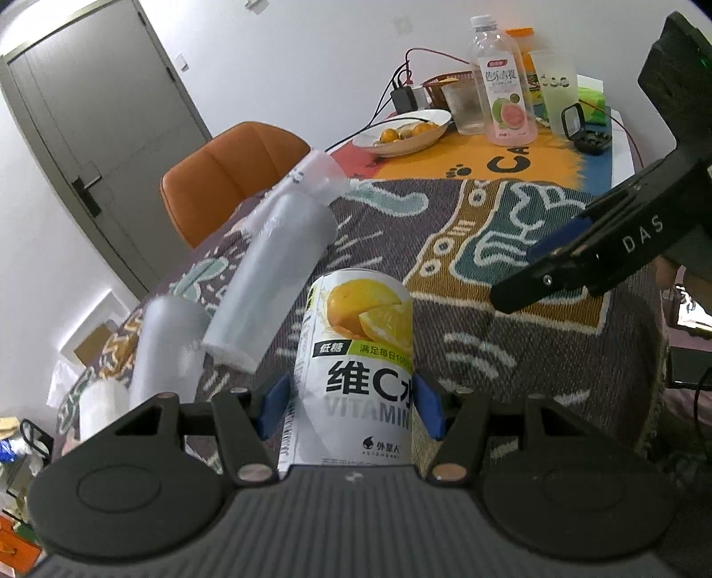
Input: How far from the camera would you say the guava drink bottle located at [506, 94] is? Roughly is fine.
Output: 39 centimetres.
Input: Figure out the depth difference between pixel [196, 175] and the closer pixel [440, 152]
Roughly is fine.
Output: 26 centimetres.
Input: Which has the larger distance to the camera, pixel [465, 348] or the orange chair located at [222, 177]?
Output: The orange chair located at [222, 177].
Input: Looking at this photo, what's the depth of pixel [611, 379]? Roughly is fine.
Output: 16 centimetres.
